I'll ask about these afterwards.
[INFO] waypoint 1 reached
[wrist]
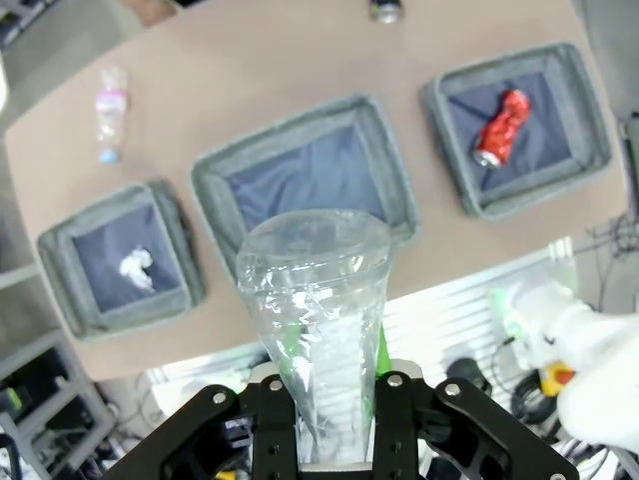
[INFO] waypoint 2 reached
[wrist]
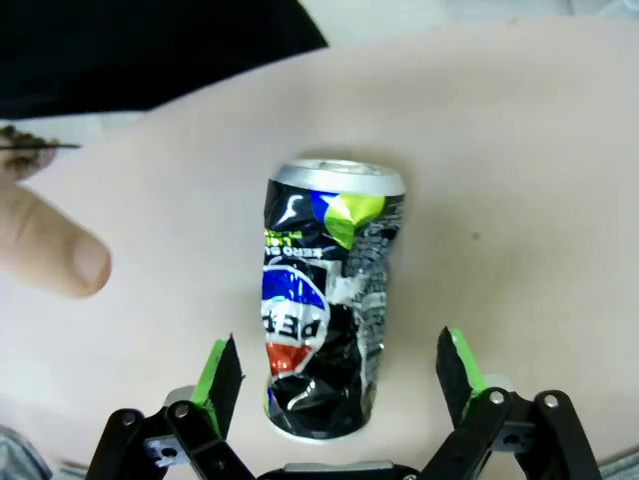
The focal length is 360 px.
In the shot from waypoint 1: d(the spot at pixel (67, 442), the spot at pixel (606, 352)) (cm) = 259
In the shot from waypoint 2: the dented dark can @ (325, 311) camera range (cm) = 13
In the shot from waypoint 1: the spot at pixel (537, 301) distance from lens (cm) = 65
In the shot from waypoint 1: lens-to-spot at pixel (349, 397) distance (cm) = 10
